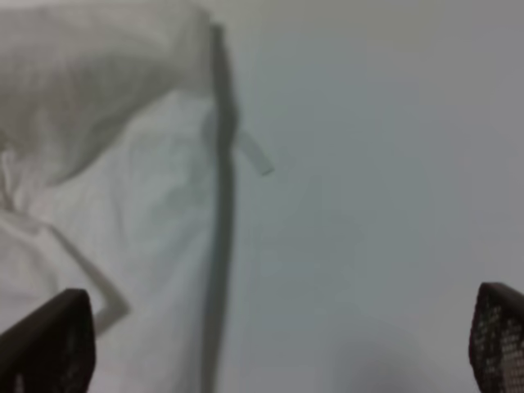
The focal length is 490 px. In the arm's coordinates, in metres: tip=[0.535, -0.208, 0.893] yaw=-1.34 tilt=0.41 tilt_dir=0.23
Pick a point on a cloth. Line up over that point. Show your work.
Cloth: at (90, 164)
Spot straight below the gripper: (267, 260)
Offset right in the image ≈ -0.097 m
Offset up in the image ≈ 0.052 m
Image right, in the arm's axes = (cos(yaw), sin(yaw)) = (cos(-1.34), sin(-1.34)) = (0.229, -0.973)
Image up, in the arm's axes = (-sin(yaw), cos(yaw)) = (0.973, 0.229)
Move = offset right · image right + offset up · image up = -0.097 · (0.229, -0.973) + 0.052 · (0.973, 0.229) = (0.028, 0.106) m
Goal = tip + move = (0.535, -0.208) + (0.028, 0.106) = (0.563, -0.102) m
Distance to move = √(0.028² + 0.106²) = 0.110 m
Already lined up (within 0.02 m)? 0.110 ≥ 0.02, so no
